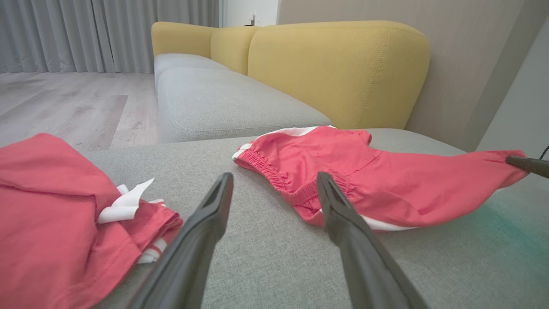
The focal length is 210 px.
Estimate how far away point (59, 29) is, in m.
2.34
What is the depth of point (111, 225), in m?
0.16
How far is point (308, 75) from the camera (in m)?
0.93
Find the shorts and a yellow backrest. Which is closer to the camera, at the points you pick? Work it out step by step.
Shorts: at (364, 176), depth ~ 28.1 cm
Yellow backrest: at (338, 68), depth ~ 77.6 cm
Comparison: 28.1 < 77.6
Closer: shorts
